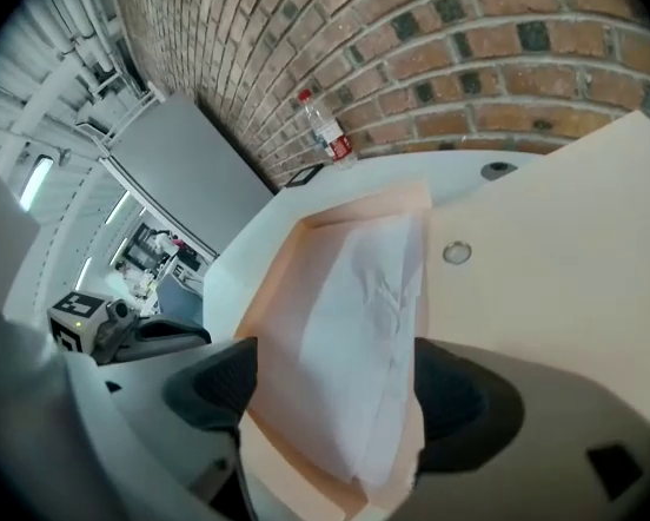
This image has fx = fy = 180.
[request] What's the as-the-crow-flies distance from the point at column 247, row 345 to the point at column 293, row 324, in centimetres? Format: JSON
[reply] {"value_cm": 15.8}
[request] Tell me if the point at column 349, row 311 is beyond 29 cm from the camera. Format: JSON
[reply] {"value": false}
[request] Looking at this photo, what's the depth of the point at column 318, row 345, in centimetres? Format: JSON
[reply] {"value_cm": 18.8}
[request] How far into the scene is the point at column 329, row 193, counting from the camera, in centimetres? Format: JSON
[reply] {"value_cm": 43.3}
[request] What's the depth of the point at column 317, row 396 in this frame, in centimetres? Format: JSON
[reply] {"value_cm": 15.4}
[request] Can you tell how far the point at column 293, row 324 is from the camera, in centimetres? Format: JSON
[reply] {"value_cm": 22.5}
